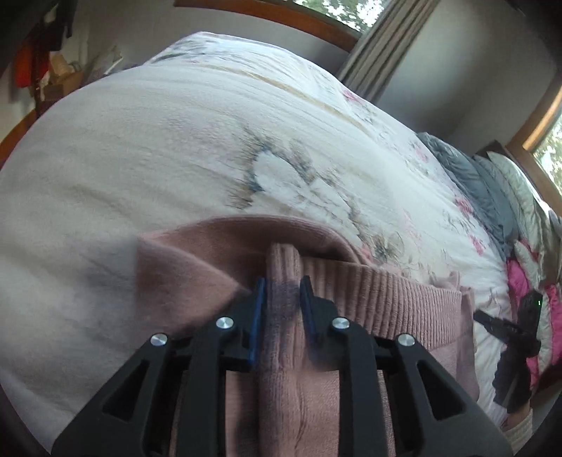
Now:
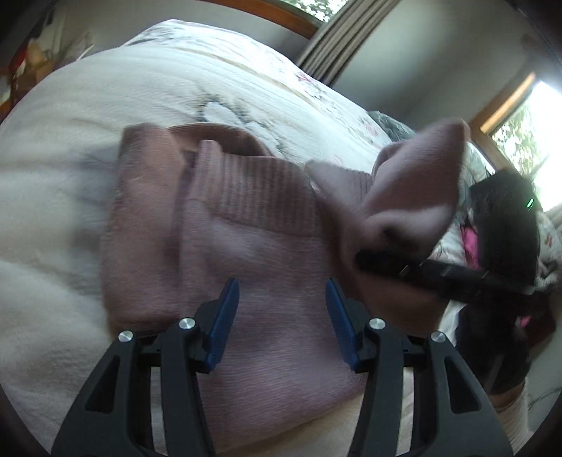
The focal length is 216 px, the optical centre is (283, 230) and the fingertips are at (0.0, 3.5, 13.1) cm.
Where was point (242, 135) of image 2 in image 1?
[322, 237]
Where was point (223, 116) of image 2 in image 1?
[280, 174]
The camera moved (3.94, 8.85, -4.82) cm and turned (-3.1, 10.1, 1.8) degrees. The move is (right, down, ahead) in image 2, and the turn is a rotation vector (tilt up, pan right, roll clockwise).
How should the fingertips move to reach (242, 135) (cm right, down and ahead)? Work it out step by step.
Same point in image 1: (322, 237)
Lens distortion: too large to triangulate
Depth ≈ 19.4 cm
Right of the camera ≈ -4.0 cm
Down from the camera ≈ -9.3 cm
Offset = (right, down, depth) - fingertips = (-4.0, -9.3, 19.4) - (0.0, 3.5, 13.1) = (-4.0, -12.8, 6.3) cm
Is that point where the fingertips would close? no
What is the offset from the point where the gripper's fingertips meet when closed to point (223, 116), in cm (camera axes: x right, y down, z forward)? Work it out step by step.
Same point in image 1: (280, 174)
Lens distortion: too large to triangulate
Depth ≈ 25.4 cm
Right of the camera ≈ -8.1 cm
Down from the camera ≈ -15.5 cm
Offset = (right, down, depth) - fingertips = (-8.1, -15.5, 25.4) - (0.0, 3.5, 13.1) = (-8.1, -19.0, 12.3) cm
Is that point where the fingertips would close? no
